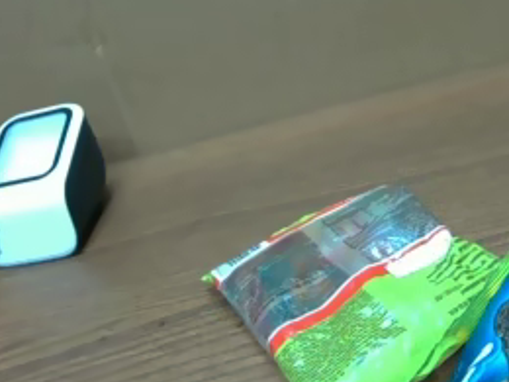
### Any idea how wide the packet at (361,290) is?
0.120 m, roughly.

